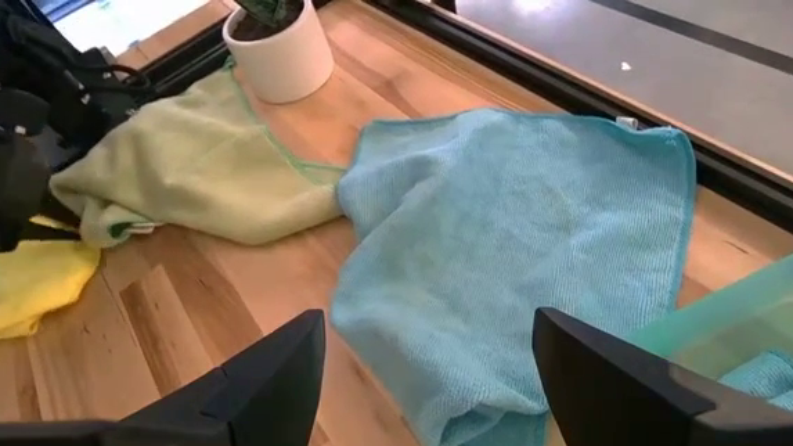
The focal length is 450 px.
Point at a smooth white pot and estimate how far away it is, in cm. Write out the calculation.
Position in the image: (280, 54)
Edges: (238, 65), (322, 31)
Size in the image = √((322 - 238)² + (65 - 31)²) = 91 px
True size ≈ 9.5 cm
Depth = focal length × true size / size in the image = 450 × 9.5 / 91 = 47.0 cm
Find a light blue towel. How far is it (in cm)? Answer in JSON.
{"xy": [522, 236], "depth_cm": 33.3}
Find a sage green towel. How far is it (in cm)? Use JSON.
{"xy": [211, 172], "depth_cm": 42.1}
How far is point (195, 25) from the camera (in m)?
0.63
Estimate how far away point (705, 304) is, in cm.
27.4
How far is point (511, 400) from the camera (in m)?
0.25
